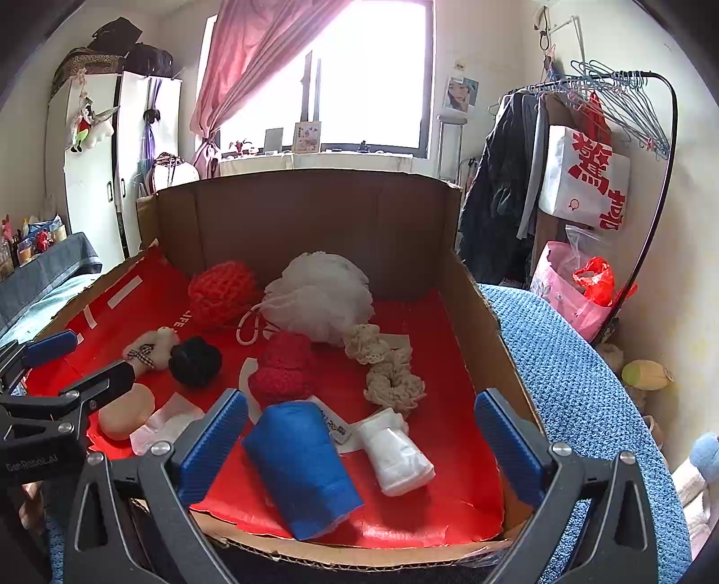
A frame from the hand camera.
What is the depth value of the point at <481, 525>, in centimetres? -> 9.9 cm
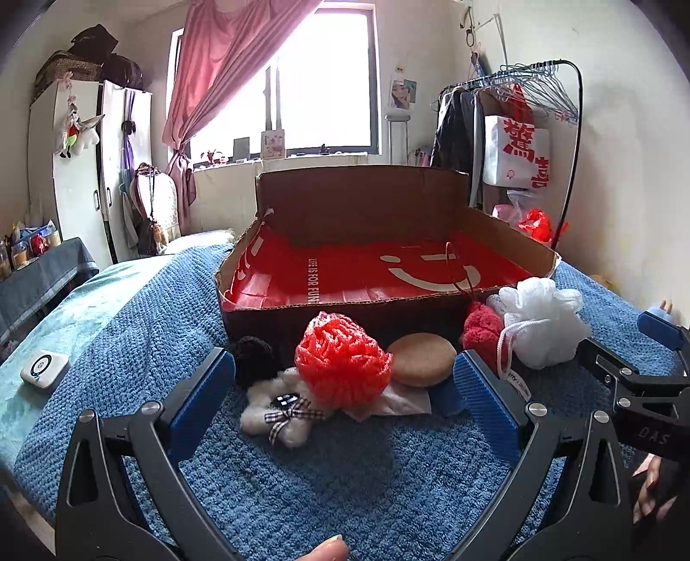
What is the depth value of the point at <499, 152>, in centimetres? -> 91.0 cm
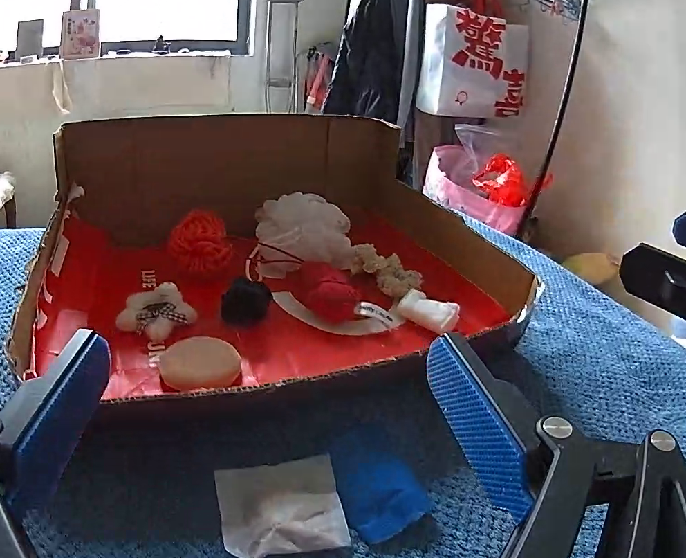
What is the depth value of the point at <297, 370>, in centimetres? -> 29.3 cm
